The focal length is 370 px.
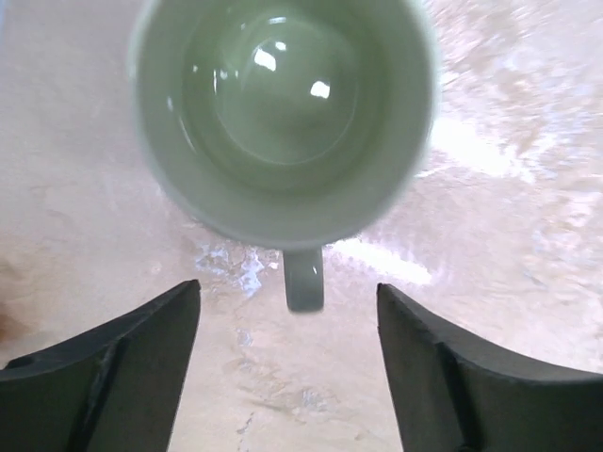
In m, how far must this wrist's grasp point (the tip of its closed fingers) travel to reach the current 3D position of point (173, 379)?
0.052

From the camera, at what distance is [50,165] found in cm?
19.1

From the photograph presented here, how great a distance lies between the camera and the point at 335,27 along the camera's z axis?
17.2cm

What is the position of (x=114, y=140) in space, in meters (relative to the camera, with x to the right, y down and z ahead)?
(-0.099, -0.045, 0.188)

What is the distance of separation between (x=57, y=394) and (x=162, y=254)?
0.158 metres

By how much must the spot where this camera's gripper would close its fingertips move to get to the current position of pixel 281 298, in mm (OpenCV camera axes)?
(-8, 19, 82)

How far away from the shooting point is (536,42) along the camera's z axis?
0.587 feet

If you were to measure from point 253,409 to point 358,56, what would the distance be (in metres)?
0.242

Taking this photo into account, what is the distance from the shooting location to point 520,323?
247 mm

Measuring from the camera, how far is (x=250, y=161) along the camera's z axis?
193 millimetres

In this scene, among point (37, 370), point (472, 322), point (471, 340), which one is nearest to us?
point (37, 370)

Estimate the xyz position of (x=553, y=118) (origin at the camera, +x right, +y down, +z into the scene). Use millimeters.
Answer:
(131, -59, 194)

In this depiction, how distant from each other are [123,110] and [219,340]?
5.85 inches

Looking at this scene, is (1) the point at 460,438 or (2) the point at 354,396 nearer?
(1) the point at 460,438

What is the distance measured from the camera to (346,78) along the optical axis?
0.181m

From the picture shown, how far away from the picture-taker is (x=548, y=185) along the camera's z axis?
0.208 m

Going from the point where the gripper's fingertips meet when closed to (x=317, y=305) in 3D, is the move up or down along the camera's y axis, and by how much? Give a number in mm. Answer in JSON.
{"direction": "down", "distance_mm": 24}

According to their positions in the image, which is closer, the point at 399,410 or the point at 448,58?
the point at 399,410

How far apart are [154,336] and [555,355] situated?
0.278 m

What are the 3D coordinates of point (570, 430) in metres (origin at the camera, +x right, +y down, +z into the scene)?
(0.034, 0.026, 0.047)

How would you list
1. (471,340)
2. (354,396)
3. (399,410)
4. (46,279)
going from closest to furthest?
(471,340) → (399,410) → (46,279) → (354,396)

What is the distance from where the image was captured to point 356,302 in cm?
23.4

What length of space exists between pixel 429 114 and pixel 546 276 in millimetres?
186

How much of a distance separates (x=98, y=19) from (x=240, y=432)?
0.908ft

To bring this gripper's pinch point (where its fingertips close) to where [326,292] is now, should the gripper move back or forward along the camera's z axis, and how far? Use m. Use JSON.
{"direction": "forward", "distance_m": 0.081}

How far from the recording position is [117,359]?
0.082 m

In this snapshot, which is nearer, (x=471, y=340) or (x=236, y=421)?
(x=471, y=340)
